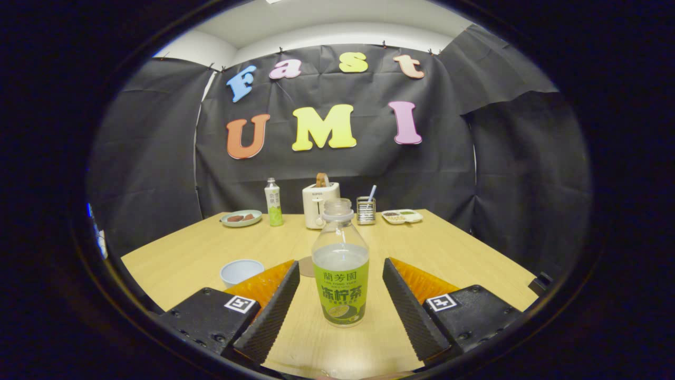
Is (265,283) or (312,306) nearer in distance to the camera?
(265,283)

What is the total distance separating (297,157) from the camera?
854 mm

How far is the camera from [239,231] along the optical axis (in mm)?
526

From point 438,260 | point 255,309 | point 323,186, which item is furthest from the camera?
point 323,186

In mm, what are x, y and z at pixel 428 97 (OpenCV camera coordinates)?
(529, -673, 779)

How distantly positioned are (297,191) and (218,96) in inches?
43.42

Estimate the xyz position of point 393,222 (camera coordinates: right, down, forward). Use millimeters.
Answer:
(185, 120, 588)

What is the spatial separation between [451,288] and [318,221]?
49.9 cm

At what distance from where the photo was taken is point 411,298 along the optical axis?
77 mm

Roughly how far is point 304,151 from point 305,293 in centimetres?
77.1

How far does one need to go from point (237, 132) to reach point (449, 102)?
1.35 m

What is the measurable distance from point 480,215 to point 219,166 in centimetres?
162.6

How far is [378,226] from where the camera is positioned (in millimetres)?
580

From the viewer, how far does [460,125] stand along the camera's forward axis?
30.13 inches

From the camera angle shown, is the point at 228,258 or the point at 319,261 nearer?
the point at 319,261

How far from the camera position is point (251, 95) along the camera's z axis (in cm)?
81.7

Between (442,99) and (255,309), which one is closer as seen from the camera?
(255,309)

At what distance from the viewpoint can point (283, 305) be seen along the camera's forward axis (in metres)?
0.09

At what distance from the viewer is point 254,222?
64.0 cm

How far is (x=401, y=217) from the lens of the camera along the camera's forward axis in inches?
24.55

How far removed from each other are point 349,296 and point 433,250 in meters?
0.33

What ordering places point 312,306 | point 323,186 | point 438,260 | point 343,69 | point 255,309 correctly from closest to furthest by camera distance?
point 255,309
point 312,306
point 438,260
point 323,186
point 343,69

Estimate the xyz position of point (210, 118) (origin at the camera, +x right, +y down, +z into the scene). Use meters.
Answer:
(-0.945, -0.615, 0.807)
